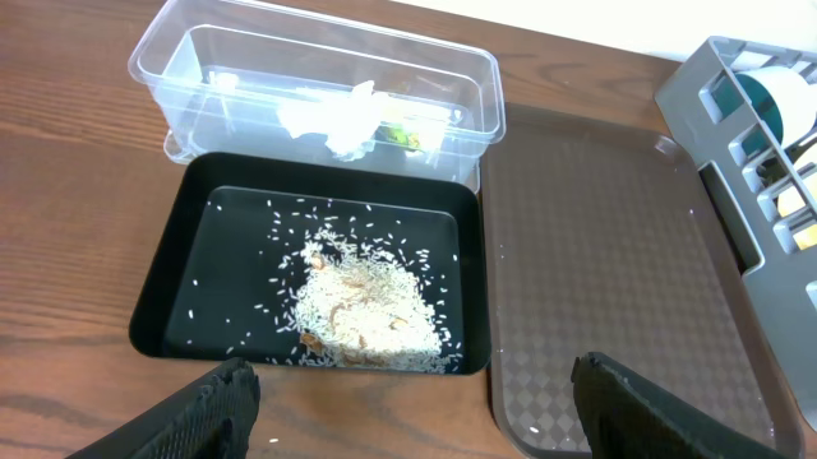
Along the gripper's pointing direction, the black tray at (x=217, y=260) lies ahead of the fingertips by 247 mm.
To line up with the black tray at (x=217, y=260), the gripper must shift left.
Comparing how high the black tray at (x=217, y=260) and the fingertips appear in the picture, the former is higher.
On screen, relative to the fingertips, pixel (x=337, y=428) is lower.
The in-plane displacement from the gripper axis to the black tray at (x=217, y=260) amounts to 172 mm left and 114 mm down.
